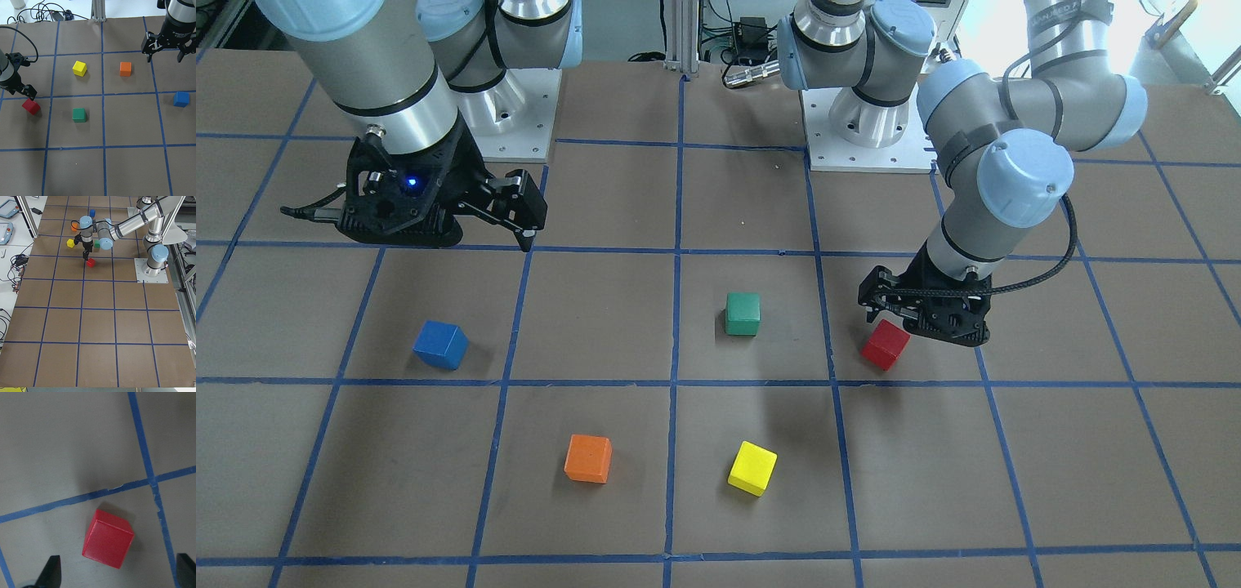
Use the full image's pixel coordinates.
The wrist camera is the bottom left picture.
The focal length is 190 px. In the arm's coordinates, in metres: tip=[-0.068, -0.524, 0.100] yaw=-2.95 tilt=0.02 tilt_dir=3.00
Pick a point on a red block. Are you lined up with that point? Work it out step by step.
Red block: pixel (107, 539)
Where the gripper would land: (112, 534)
Offset right in the image ~ -0.006 m
Offset up in the image ~ -0.005 m
Image right, in the arm's axes = (cos(yaw), sin(yaw)) = (cos(-2.95), sin(-2.95)) = (-0.982, -0.190)
Image up, in the arm's axes = (-sin(yaw), cos(yaw)) = (0.190, -0.982)
Move = offset right * image right + offset up * image up = -0.006 * (-0.982, -0.190) + (-0.005) * (0.190, -0.982) = (0.005, 0.006) m
Goal = tip + move = (-0.068, -0.524) + (0.005, 0.006) = (-0.063, -0.518) m
Length of the move = sqrt(0.005**2 + 0.006**2) = 0.008 m
Lined up (within 0.02 m)? 0.008 < 0.02, so yes
